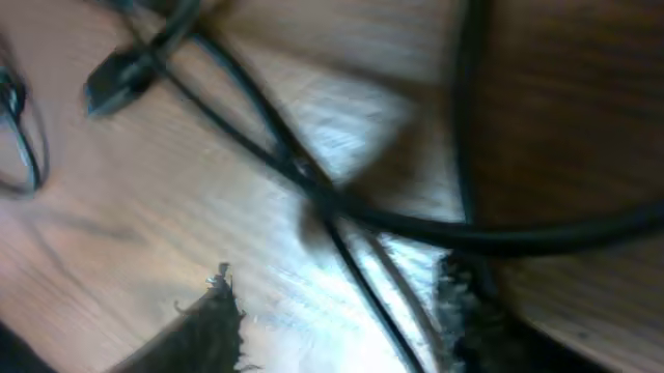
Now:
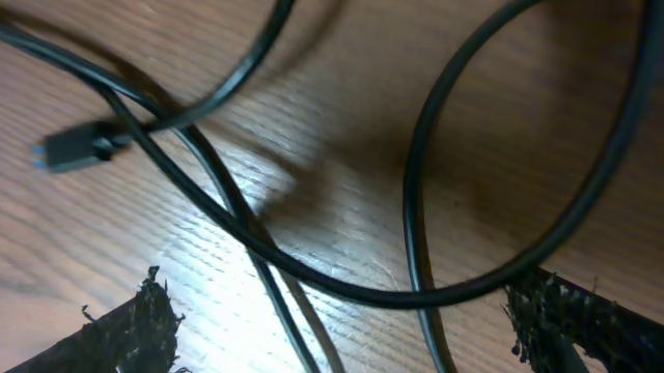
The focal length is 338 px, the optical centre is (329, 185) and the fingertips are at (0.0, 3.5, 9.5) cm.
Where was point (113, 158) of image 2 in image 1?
[151, 87]
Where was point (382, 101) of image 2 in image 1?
out of view
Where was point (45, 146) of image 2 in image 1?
[89, 87]
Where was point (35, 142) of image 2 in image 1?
[86, 82]
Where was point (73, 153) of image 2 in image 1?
[111, 87]
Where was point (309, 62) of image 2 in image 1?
out of view
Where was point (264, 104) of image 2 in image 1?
out of view
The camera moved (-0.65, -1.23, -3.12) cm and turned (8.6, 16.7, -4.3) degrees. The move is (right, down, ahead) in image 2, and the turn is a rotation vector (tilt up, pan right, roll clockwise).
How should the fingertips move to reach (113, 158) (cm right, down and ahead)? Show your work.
Same point in image 1: (151, 87)
Lens distortion: small
Without the rotation = (151, 87) rotated by (-8.6, -16.7, 4.3) degrees = (17, 105)
Shift in x = 17 - 113 = -96 px
Pixels from centre = 17 - 329 = -312 px
Depth = (focal length * move right - pixels from centre * move ahead) / shift = (338 * (-0.65) - (-312) * (-3.12)) / (-96) = (-219.7 - 973.44) / (-96) = -1193.14 / (-96) = 12.4 cm
Right of the camera = (x - centre x) * depth / focal length = (113 - 329) * 12.4 / 338 = -7.9 cm
Down from the camera = (y - centre y) * depth / focal length = (158 - 185) * 12.4 / 338 = -1.0 cm
Offset = (right, down, depth) - fingertips = (-7.9, -1.0, 12.4) - (0.0, 3.5, 9.5) = (-7.9, -4.5, 2.9) cm
Between the fingers? no
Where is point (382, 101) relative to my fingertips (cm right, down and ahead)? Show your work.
Same point in image 1: out of view, so can't triangulate
Estimated depth ≈ 11.1 cm
Right of the camera = (x - centre x) * depth / focal length = (382 - 329) * 11.1 / 338 = 1.7 cm
Down from the camera = (y - centre y) * depth / focal length = (101 - 185) * 11.1 / 338 = -2.8 cm
Offset = (right, down, depth) - fingertips = (1.7, -2.8, 11.1) - (0.0, 3.5, 9.5) = (1.7, -6.3, 1.6) cm
Between the fingers? no
